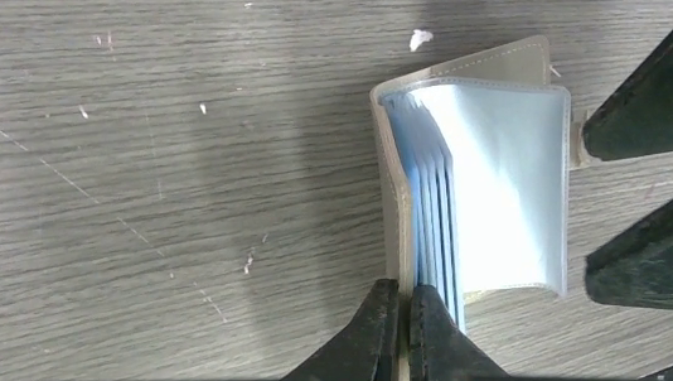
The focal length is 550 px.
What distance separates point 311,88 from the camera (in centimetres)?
19.8

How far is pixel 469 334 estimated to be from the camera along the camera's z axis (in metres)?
0.241

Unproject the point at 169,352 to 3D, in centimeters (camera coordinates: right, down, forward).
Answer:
(-5.9, 5.8, 20.0)

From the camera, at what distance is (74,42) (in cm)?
17.5

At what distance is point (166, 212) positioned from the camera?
19.1 cm

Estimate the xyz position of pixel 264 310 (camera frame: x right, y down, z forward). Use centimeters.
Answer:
(-2.7, 4.6, 20.8)

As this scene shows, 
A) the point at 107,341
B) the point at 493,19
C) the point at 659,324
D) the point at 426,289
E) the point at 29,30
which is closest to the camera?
the point at 426,289

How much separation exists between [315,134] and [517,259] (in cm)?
9.9

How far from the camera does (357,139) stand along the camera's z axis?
0.207 metres

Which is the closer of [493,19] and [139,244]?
[139,244]

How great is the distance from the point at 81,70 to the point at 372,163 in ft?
0.325

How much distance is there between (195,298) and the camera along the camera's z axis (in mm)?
200

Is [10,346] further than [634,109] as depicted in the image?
Yes

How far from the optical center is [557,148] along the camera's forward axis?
22.0cm

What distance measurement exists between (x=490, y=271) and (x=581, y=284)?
6.7cm

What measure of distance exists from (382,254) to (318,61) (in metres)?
0.078

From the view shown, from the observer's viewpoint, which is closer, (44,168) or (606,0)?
(44,168)

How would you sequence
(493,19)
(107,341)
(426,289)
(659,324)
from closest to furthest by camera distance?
1. (426,289)
2. (107,341)
3. (493,19)
4. (659,324)

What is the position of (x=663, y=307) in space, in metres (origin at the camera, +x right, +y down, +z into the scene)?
(0.077, 0.027, 0.118)

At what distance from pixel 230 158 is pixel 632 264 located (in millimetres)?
133

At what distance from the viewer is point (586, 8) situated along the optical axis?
22.6 cm

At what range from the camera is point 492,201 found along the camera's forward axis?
0.213 m
